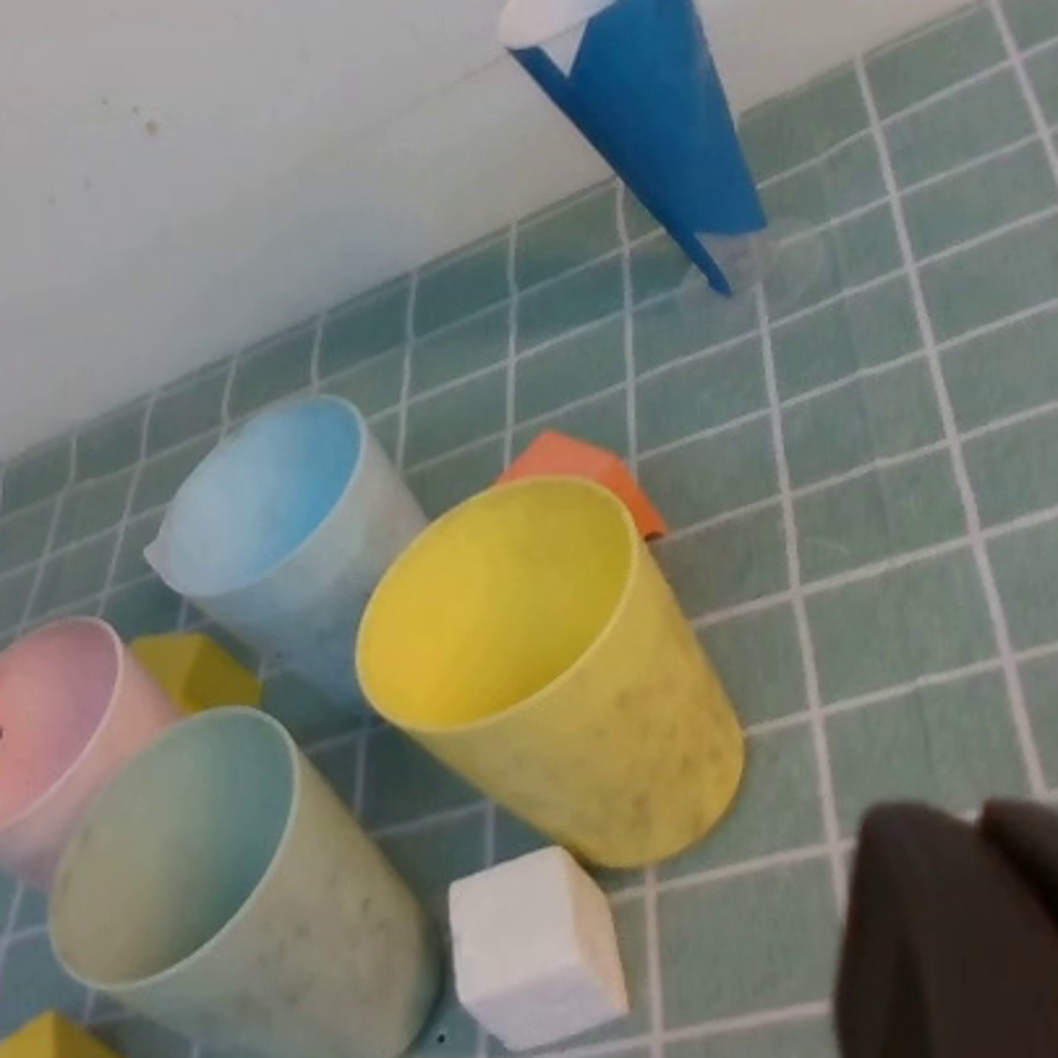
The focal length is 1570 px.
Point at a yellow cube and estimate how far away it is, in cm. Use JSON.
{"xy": [30, 1048], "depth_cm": 44.7}
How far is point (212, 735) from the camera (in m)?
0.422
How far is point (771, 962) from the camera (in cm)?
37.9
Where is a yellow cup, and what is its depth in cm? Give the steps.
Pixel: (529, 643)
Endpoints: (448, 514), (638, 863)
Size in pixels = √((638 − 448)² + (863 − 514)²) = 397 px
True size ≈ 10.2 cm
Distance from the camera = focal length × true size ÷ size in pixels = 1570 × 10.2 ÷ 397 = 40.3 cm
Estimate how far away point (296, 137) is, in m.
0.658
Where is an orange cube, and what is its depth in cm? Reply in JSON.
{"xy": [557, 453], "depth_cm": 49.1}
